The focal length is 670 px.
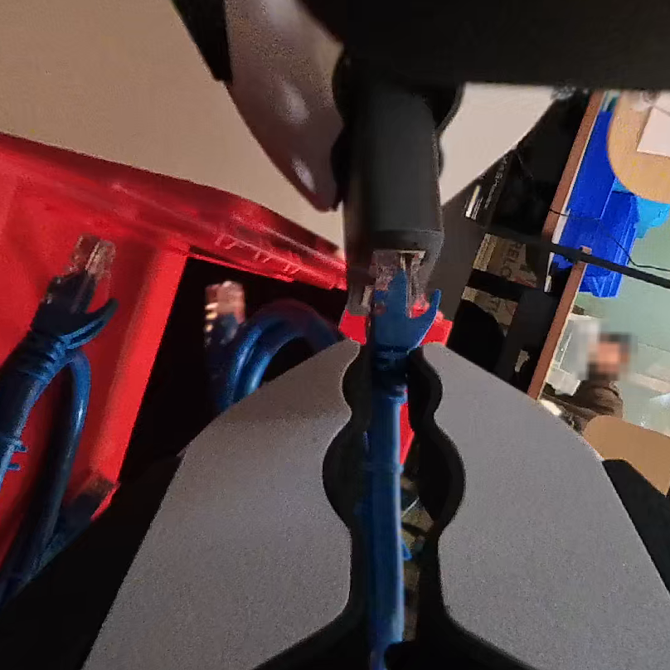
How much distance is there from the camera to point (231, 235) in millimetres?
156

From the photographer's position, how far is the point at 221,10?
13.0cm

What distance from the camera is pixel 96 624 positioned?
0.072m

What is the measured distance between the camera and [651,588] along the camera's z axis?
7.0cm

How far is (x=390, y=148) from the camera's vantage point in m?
0.141

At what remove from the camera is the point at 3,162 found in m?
0.142
